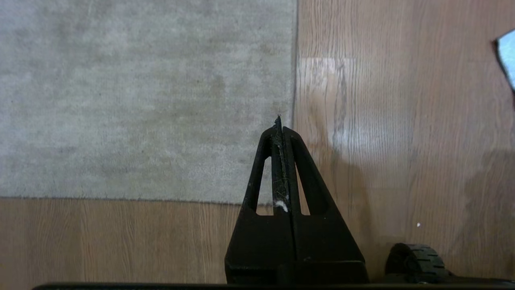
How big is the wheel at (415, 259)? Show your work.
Physical size ≈ 11.2 cm
Edge pixels: (387, 258), (442, 260)
Size in the image = √((442 - 387)² + (260 - 258)²) = 55 px
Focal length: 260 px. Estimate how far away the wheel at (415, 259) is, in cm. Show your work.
Depth = focal length · physical size / size in the image = 260 · 11.2 / 55 = 52.9 cm
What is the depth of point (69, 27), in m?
0.58
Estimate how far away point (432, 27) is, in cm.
58.9
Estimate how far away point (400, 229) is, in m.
0.61
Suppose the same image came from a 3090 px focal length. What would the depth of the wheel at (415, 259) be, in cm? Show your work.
Depth = focal length · physical size / size in the image = 3090 · 11.2 / 55 = 629.2 cm
